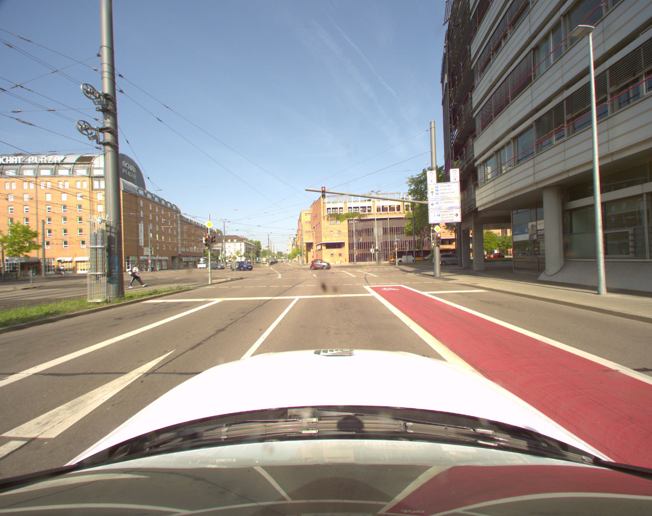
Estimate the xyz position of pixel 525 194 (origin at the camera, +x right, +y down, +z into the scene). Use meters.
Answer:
(9.83, -3.07, 12.28)

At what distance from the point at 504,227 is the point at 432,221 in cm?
1133

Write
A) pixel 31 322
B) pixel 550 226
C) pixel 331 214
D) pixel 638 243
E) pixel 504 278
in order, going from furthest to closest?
pixel 331 214
pixel 504 278
pixel 550 226
pixel 638 243
pixel 31 322

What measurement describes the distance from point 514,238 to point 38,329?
21.8 m

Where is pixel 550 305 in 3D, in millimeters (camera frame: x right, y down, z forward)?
(6439, 1424, 7137)

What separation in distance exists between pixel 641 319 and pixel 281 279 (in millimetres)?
16914

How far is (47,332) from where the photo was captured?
5.19m

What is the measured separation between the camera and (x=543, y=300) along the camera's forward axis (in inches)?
314

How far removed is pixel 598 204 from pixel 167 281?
27.2 metres

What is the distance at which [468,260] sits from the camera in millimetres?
25108

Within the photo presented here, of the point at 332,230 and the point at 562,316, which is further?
the point at 332,230

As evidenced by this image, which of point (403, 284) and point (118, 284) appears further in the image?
point (403, 284)

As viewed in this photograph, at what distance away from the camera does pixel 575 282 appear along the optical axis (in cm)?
964

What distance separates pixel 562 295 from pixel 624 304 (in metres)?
1.62

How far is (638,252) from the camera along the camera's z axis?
833cm

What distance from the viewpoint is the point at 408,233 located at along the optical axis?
5205 cm

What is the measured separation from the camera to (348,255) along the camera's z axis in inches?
2844

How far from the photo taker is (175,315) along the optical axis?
6.79m

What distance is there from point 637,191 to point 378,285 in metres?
10.0

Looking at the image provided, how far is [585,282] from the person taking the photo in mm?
9262

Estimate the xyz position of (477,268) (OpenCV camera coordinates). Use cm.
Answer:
(1211, 102, 2018)

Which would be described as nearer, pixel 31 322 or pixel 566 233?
pixel 31 322

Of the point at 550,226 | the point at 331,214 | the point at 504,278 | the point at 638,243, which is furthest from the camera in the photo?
the point at 331,214
